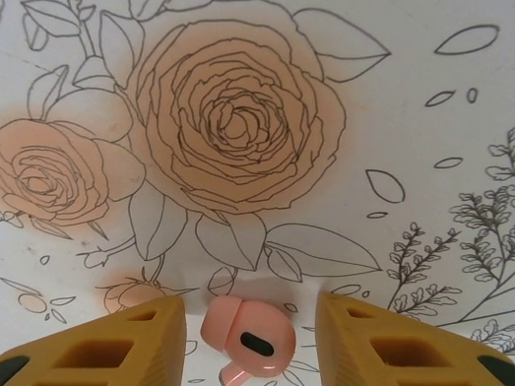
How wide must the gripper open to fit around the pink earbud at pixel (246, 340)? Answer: About 1.8 centimeters, judging by the image.
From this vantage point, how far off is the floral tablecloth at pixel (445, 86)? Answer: 6.2 centimeters or so.
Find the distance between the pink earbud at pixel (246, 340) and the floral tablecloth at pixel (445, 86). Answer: roughly 6.5 centimeters
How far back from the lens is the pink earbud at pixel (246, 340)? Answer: It's roughly 8.5 centimeters from the lens.
